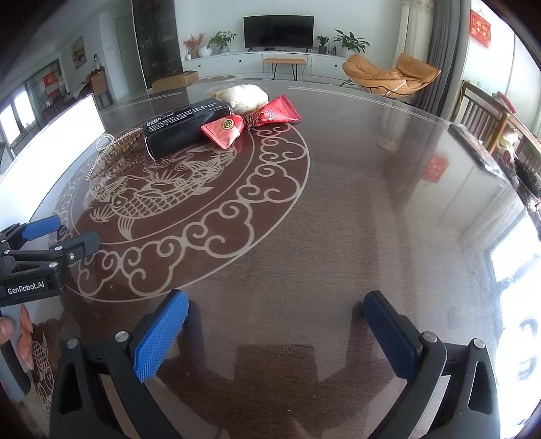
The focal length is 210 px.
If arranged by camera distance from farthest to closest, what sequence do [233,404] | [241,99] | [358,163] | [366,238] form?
[241,99] → [358,163] → [366,238] → [233,404]

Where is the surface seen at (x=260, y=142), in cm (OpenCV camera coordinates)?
(-1.5, -9.8, 21.4)

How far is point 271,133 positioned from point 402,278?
20.2 centimetres

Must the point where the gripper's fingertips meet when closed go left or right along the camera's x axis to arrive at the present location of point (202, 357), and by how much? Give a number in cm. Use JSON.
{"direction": "left", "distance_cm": 4.0}

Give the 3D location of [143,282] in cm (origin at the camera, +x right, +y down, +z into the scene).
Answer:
(-8.9, 3.5, 11.9)

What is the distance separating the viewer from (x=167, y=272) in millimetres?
125

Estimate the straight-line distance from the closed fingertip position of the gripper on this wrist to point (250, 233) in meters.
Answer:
0.04

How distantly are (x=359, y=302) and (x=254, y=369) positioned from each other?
0.236 ft

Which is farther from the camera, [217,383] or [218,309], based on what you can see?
[218,309]

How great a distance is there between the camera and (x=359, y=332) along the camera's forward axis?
0.334ft

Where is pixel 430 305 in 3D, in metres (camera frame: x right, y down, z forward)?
(0.108, 0.050, 0.106)

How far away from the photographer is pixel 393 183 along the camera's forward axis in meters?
0.17

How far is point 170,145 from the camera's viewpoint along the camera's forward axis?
0.20 metres

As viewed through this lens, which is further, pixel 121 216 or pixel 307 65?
pixel 307 65

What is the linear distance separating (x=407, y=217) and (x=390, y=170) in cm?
6.5

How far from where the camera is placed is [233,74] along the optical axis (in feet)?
7.11

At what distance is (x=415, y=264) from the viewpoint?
12.5cm

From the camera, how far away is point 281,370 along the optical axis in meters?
0.09

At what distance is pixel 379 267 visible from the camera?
0.13 m

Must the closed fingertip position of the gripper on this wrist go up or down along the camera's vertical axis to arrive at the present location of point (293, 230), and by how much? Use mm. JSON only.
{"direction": "up", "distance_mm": 37}

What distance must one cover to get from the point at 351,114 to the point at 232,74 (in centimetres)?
279.4

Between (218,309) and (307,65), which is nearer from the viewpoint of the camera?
(218,309)

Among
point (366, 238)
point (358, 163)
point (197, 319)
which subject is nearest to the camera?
point (197, 319)

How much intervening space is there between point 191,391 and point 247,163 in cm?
18.7

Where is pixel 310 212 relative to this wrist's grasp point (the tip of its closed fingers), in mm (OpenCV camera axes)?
(27, -51, 24)

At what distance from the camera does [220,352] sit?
97 millimetres

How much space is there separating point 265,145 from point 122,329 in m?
0.21
